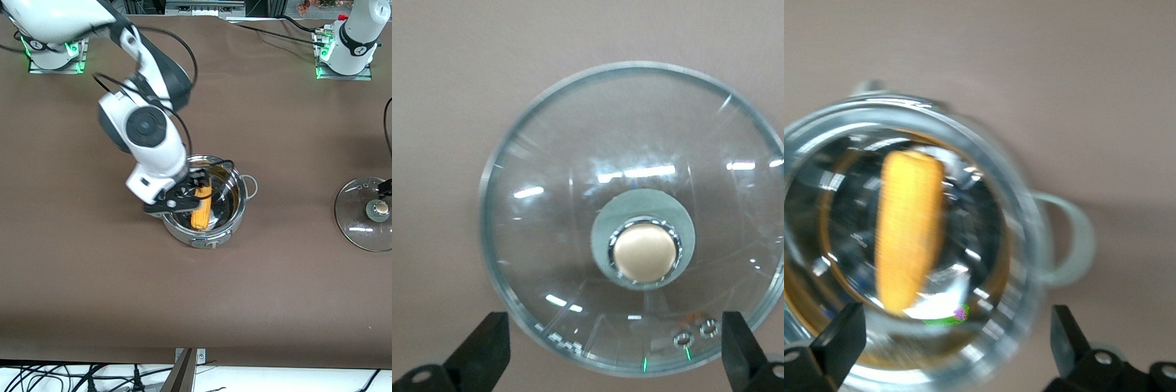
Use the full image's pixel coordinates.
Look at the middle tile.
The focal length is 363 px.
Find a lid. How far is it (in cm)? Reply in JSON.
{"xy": [638, 142], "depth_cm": 26.9}
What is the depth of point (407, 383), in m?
0.101
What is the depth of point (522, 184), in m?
0.271
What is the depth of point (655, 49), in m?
0.260
